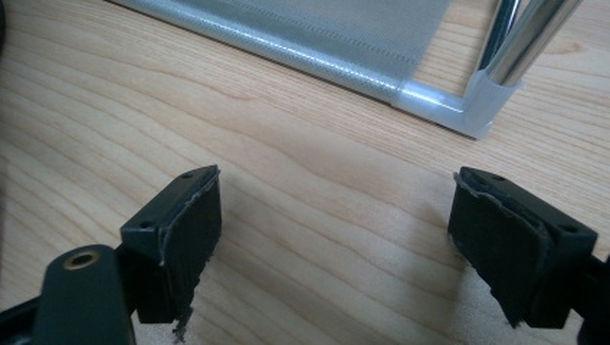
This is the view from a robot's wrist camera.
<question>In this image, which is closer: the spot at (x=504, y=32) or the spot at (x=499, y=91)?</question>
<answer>The closer one is the spot at (x=499, y=91).</answer>
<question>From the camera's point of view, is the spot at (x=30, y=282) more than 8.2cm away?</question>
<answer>yes</answer>
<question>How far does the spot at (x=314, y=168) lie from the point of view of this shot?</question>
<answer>12.0cm from the camera.</answer>
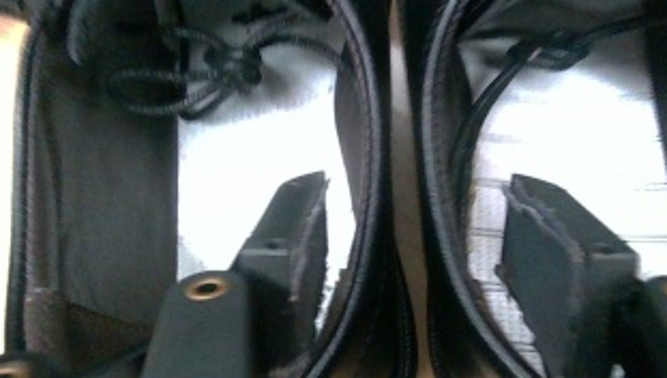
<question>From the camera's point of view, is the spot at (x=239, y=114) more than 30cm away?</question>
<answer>no</answer>
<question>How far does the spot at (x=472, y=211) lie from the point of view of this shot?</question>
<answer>16.7cm from the camera.</answer>
